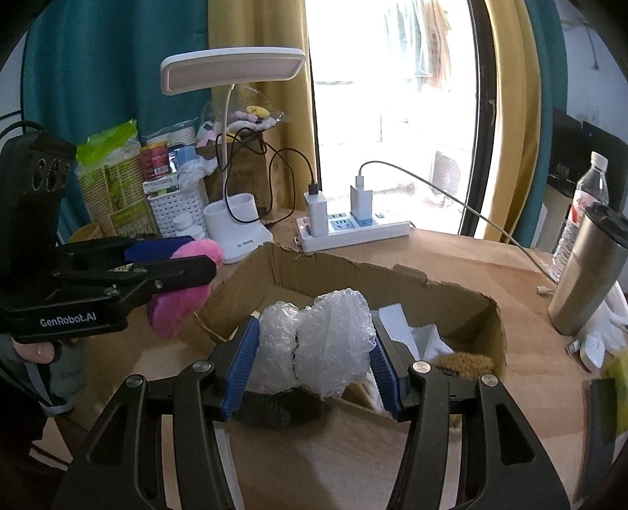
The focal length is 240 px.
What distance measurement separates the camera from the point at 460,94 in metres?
0.969

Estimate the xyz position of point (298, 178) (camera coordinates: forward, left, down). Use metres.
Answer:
(0.532, 0.027, -0.178)

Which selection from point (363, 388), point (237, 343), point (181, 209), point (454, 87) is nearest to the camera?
point (237, 343)

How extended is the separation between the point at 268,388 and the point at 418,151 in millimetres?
1819

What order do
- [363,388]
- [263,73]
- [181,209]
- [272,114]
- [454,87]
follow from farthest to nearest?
[454,87] → [272,114] → [181,209] → [263,73] → [363,388]

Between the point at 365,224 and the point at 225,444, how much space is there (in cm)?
35.3

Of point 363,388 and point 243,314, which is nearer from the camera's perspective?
point 363,388

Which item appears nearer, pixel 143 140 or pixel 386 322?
pixel 386 322

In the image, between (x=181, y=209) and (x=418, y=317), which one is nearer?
(x=418, y=317)

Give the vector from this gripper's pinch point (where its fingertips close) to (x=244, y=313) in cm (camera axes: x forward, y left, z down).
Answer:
(13.5, 7.7, 2.8)

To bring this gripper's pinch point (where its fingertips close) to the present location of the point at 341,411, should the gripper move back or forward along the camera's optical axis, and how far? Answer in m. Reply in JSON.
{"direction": "forward", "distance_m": 0.051}

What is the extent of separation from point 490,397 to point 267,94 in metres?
0.574

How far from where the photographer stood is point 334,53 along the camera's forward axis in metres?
1.301

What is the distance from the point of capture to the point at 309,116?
18.12 inches

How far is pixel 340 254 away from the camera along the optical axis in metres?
0.370

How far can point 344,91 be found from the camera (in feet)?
4.885

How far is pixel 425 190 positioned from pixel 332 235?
6.567 ft

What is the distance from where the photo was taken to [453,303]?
7.77 inches

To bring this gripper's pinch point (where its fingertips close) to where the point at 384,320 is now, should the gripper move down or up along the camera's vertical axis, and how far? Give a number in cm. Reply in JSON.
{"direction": "down", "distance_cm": 2.2}

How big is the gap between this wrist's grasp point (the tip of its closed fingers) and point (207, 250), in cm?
8.2

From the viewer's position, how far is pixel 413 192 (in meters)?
2.019

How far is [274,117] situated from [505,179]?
2.595 ft

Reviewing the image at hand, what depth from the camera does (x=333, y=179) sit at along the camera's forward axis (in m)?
2.002

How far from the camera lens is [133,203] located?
0.339 meters

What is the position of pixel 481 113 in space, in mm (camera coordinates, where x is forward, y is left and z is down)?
(722, -747, -626)

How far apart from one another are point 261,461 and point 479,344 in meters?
0.223

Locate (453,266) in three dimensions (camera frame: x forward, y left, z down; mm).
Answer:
(319, -215, 14)
